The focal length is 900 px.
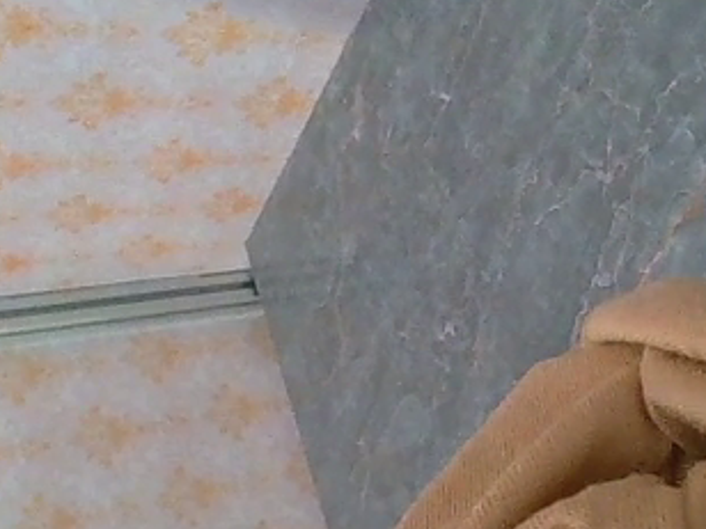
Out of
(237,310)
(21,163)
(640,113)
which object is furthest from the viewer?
(237,310)

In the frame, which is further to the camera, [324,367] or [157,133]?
[324,367]

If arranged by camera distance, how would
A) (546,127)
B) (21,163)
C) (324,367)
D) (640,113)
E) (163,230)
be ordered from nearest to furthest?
(640,113) < (546,127) < (21,163) < (324,367) < (163,230)

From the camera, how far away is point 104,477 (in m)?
0.800

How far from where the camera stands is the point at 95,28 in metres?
0.559

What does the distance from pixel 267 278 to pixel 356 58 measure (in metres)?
0.268

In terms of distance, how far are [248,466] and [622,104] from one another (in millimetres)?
568

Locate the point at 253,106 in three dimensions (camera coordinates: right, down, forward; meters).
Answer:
(-0.071, -0.113, 0.671)

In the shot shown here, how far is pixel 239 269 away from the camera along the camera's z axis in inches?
35.75

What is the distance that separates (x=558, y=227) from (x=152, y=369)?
0.526 meters

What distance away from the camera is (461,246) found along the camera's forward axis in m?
0.525

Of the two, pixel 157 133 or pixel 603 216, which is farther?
pixel 157 133

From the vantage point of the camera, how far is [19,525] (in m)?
0.758

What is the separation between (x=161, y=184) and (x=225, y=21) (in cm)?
18.5

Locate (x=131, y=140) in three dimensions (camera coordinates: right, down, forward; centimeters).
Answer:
(-15.8, -8.7, 67.0)

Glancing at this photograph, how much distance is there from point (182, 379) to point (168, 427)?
0.051 m

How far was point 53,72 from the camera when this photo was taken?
1.916ft

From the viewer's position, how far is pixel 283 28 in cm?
60.4

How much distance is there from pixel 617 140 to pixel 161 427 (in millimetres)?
570

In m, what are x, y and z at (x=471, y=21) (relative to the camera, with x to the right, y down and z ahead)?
(0.064, -0.129, 0.494)

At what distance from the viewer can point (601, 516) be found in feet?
0.256

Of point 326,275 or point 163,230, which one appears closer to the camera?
point 326,275

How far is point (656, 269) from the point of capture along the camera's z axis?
384mm
